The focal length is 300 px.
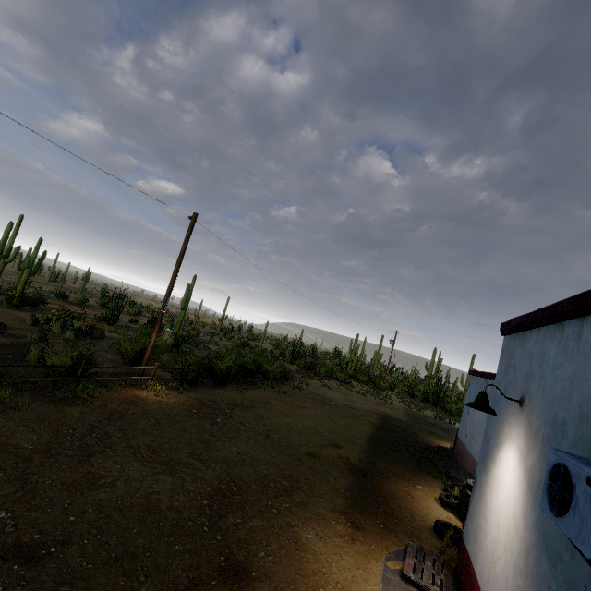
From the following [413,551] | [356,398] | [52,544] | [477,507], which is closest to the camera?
[52,544]

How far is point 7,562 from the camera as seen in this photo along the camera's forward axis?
3.63m

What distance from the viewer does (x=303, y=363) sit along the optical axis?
3166cm

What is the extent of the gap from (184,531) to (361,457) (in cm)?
727

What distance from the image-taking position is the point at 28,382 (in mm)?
9508

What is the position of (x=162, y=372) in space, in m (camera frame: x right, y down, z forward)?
(-7.14, 4.13, 15.81)

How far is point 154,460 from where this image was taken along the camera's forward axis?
22.1ft

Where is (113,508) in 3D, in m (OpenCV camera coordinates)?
(-3.08, 3.59, 4.99)

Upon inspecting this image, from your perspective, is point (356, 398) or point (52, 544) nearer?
point (52, 544)

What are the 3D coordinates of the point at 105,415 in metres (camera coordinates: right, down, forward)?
(-5.48, 3.46, 8.54)

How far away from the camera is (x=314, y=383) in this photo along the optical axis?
26.8 m

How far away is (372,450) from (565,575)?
31.5 ft

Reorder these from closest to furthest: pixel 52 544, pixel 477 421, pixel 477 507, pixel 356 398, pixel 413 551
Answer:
1. pixel 52 544
2. pixel 477 507
3. pixel 413 551
4. pixel 477 421
5. pixel 356 398

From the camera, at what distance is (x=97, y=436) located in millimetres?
7148

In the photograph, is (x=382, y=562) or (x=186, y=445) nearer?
(x=382, y=562)

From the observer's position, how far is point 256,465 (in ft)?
25.3

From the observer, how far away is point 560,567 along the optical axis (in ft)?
9.34

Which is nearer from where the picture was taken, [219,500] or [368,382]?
[219,500]

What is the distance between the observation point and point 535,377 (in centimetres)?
434

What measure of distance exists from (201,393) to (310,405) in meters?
6.26

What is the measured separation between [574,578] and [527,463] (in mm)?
1482

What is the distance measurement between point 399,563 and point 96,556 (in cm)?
519

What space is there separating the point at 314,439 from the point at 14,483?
27.7ft
